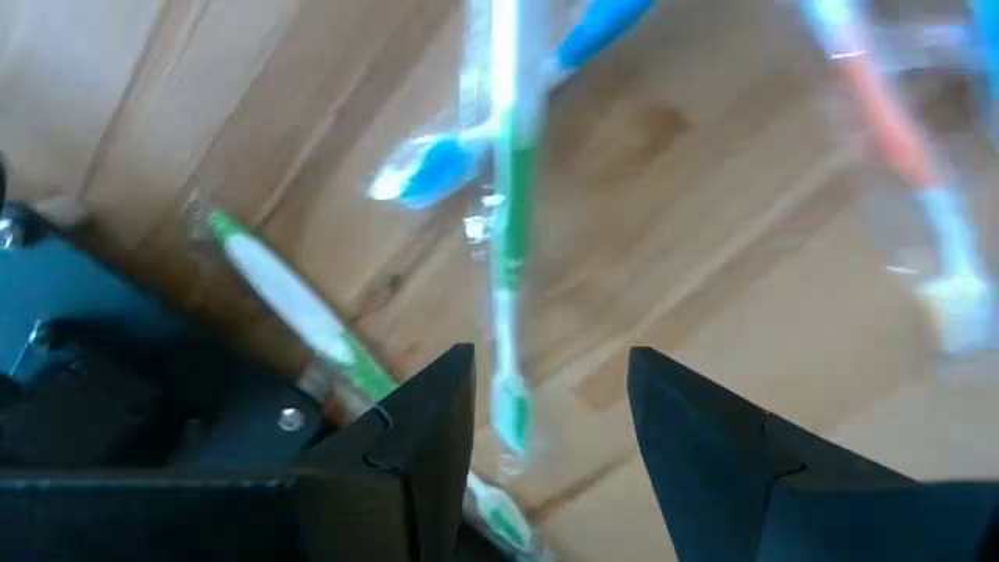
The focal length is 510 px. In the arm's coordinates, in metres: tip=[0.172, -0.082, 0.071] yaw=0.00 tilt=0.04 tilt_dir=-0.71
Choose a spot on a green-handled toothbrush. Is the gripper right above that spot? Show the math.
Green-handled toothbrush: pixel (506, 234)
Spot straight below the gripper: (527, 269)
Offset right in the image ≈ -0.007 m
Offset up in the image ≈ 0.013 m
Image right, in the arm's axes = (cos(yaw), sin(yaw)) = (cos(0.00), sin(0.00)) = (1.000, 0.000)
Image up, in the arm's axes = (-sin(yaw), cos(yaw)) = (0.000, 1.000)
Move = offset right × image right + offset up × image up = -0.007 × (1.000, 0.000) + 0.013 × (0.000, 1.000) = (-0.007, 0.013) m
Target = tip + move = (0.172, -0.082) + (-0.007, 0.013) = (0.165, -0.069) m
Distance to move = √((-0.007)² + 0.013²) = 0.015 m
Lined up (within 0.02 m)? 0.015 < 0.02, so yes
